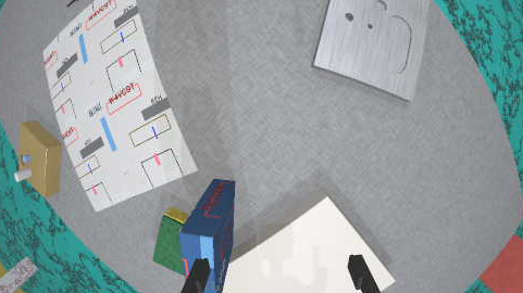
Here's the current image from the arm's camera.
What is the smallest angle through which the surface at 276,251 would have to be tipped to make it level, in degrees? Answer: 0 deg.
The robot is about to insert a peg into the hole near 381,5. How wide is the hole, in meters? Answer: 0.015 m.
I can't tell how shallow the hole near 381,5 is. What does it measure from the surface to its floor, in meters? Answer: 0.005 m.
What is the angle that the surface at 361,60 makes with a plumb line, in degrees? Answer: 90 deg.
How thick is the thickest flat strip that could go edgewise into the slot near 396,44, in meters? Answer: 0.038 m.
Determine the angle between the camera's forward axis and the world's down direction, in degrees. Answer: 12 deg.
